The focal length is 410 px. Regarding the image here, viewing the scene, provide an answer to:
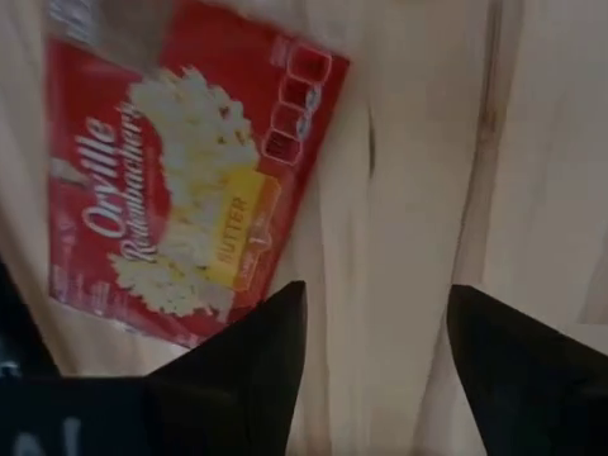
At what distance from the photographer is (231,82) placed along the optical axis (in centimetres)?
14.6

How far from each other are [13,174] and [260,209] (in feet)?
0.381

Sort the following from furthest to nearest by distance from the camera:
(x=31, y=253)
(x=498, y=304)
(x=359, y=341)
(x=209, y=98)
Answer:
(x=31, y=253) > (x=359, y=341) > (x=209, y=98) > (x=498, y=304)

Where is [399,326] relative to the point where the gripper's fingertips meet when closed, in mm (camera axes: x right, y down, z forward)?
(21, 24, 74)

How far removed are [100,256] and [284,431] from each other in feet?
0.496

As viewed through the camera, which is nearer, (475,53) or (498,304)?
(498,304)

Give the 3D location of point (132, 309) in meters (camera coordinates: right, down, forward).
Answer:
(-0.084, 0.040, 0.211)

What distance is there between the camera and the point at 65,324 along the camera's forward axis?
0.235 metres

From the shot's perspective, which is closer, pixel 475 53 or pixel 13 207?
pixel 475 53

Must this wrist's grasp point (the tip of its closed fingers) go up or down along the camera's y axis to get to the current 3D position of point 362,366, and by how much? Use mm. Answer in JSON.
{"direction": "down", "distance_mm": 48}

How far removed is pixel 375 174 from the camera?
0.153 m

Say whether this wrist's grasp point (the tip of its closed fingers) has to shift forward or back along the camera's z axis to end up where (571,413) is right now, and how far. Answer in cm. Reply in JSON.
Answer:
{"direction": "back", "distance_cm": 5.3}

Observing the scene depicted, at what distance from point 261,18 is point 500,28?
7.7 cm

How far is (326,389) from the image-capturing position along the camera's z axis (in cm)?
21.0

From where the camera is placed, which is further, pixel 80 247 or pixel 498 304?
pixel 80 247

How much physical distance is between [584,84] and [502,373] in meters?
0.102

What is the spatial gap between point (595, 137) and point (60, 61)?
7.53 inches

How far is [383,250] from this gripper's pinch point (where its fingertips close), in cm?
6.1

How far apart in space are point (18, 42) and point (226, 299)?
128 millimetres

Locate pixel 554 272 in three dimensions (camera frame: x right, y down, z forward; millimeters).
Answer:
(99, 18, 152)

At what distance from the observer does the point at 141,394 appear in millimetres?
36

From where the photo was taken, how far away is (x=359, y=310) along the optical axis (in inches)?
7.21

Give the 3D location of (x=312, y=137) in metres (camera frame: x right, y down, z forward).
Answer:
(0.003, -0.033, 0.149)

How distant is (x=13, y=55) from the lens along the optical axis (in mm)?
168

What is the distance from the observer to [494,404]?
0.077 meters

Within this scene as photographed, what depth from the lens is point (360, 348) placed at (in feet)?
0.633

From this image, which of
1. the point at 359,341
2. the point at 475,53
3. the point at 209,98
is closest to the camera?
the point at 475,53
